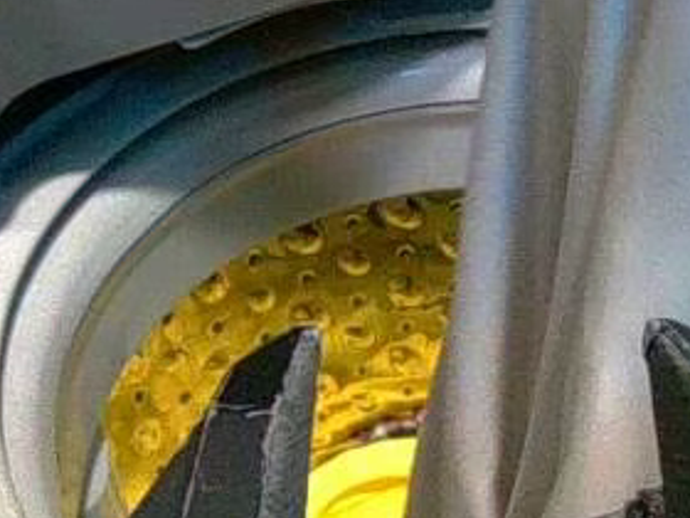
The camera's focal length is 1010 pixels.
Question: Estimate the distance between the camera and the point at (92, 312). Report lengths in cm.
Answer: 41.5 cm

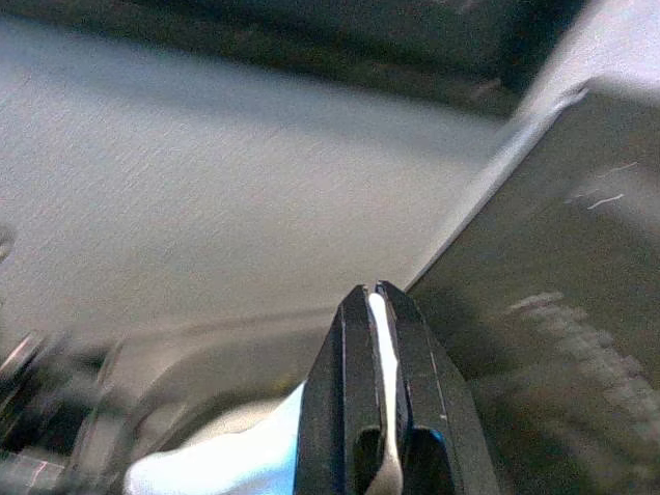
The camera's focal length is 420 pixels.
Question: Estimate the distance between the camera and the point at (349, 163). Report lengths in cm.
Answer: 47.2 cm

